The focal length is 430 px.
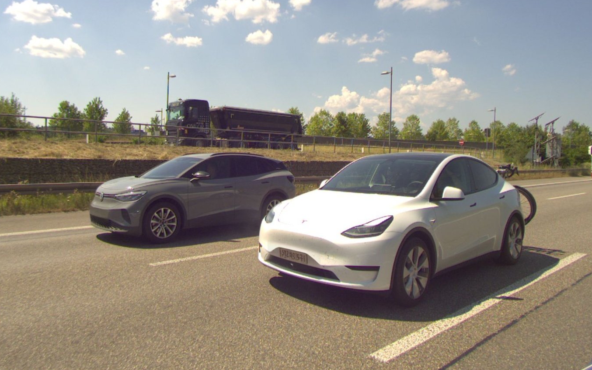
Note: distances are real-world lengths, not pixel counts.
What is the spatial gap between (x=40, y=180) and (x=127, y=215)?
8454mm

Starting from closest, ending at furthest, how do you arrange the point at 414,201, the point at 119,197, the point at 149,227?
the point at 414,201 < the point at 149,227 < the point at 119,197

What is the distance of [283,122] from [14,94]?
27713 mm

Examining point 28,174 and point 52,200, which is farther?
point 28,174

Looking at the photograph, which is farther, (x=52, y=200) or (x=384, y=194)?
(x=52, y=200)

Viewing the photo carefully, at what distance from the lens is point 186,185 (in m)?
7.87

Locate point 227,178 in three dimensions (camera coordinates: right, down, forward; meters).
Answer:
(-1.39, -0.12, 8.58)

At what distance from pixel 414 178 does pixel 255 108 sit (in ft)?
83.9

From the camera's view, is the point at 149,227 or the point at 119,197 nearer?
the point at 149,227

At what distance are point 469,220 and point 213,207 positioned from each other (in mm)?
4561

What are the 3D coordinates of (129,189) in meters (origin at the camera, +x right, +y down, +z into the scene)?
(-3.06, 0.09, 7.73)

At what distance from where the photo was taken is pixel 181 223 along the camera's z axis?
7755 mm

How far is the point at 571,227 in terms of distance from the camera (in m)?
10.8

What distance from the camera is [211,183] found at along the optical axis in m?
8.27

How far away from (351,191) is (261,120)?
88.8ft

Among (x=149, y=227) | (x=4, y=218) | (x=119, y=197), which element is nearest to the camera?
(x=149, y=227)

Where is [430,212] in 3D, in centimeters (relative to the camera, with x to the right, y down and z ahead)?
(146, 29, 499)

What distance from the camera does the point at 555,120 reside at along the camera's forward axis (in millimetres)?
51367

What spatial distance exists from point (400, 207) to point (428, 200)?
1.57 ft

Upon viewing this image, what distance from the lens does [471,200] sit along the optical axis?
5804 mm

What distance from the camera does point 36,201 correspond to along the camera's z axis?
37.0 ft

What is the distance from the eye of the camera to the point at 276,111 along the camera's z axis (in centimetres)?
3374

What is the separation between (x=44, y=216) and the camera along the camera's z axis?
412 inches
